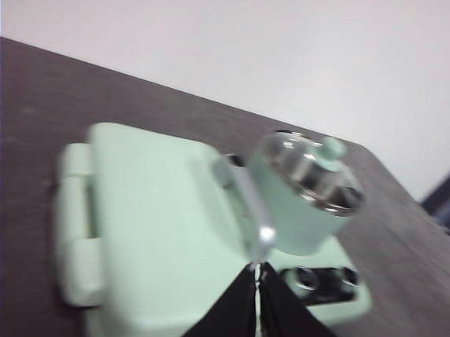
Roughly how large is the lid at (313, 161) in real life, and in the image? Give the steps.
True size: about 14.7 cm
Edges: (280, 130), (359, 205)
Apparent size = sqrt((359 - 280)^2 + (205 - 130)^2) = 109 px
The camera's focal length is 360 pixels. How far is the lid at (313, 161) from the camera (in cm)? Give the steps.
Depth = focal length * true size / apparent size = 360 * 14.7 / 109 = 48.6 cm
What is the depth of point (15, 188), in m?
0.386
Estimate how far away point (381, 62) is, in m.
0.928
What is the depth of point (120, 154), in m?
0.376
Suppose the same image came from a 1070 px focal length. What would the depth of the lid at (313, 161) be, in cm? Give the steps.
Depth = focal length * true size / apparent size = 1070 * 14.7 / 109 = 144.3 cm
